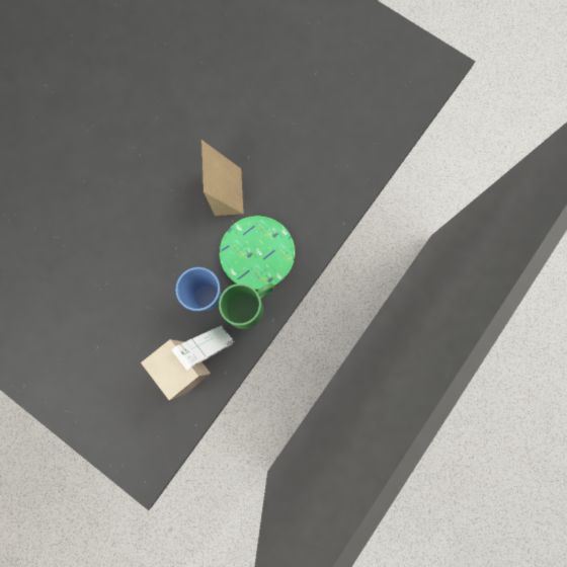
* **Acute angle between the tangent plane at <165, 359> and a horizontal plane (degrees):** 0
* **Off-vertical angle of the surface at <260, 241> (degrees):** 90
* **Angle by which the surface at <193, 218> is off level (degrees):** 0
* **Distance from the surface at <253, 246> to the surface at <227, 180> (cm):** 14
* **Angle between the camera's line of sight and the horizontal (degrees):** 80
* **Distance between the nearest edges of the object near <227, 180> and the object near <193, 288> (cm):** 13
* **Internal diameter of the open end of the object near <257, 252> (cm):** 15
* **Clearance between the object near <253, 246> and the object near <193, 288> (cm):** 3
